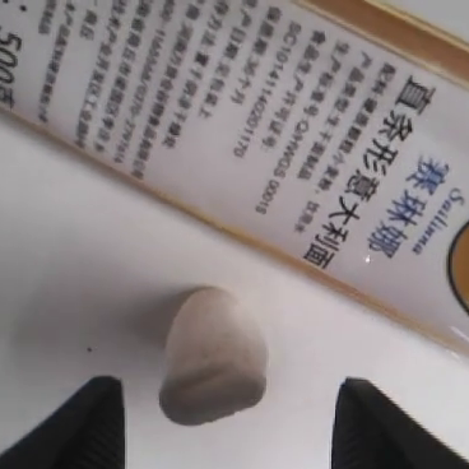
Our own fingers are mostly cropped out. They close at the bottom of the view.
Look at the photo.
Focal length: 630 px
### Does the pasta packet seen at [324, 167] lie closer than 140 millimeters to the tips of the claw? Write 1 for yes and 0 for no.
1

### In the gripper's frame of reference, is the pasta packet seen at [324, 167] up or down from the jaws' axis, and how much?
up: 52 millimeters

